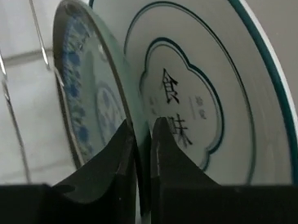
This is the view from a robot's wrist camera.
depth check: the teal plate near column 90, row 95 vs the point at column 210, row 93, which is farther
teal plate near column 90, row 95
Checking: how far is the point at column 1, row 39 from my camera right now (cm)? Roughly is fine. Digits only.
26
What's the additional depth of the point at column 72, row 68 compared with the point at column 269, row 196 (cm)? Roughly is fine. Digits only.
17
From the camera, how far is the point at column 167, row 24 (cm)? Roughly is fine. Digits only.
15
